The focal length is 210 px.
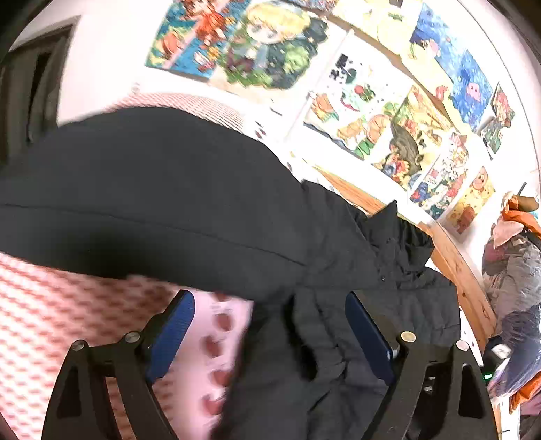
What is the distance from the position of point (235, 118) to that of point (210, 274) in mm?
259

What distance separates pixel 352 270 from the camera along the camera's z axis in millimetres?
304

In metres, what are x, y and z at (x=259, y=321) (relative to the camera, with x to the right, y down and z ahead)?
(-0.010, 0.090, 0.176)

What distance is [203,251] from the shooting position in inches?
5.73

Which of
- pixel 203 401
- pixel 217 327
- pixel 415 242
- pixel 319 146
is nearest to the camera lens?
pixel 203 401

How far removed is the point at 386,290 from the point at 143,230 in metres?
0.39

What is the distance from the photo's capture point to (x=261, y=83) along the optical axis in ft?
1.76

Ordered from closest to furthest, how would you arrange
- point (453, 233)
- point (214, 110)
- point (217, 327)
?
point (217, 327), point (214, 110), point (453, 233)

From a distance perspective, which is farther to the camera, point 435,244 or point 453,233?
point 453,233

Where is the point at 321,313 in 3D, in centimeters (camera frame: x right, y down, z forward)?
(5.5, 10.0, 21.2)

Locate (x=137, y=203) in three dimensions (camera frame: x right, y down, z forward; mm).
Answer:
(-86, -12, 119)

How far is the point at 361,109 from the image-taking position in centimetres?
57.2

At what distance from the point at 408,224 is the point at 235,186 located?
18.90 inches

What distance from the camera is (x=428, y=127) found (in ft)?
1.88

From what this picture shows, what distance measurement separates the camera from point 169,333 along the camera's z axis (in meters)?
0.07

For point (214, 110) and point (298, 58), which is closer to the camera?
point (214, 110)

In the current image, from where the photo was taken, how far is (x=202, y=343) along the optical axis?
13.5cm

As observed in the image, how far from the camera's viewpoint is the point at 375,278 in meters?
0.34

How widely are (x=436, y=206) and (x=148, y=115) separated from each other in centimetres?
105.4

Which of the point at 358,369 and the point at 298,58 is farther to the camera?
the point at 298,58

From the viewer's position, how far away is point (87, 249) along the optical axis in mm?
93

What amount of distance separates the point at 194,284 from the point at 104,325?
7.5 cm

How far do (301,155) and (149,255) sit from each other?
621mm
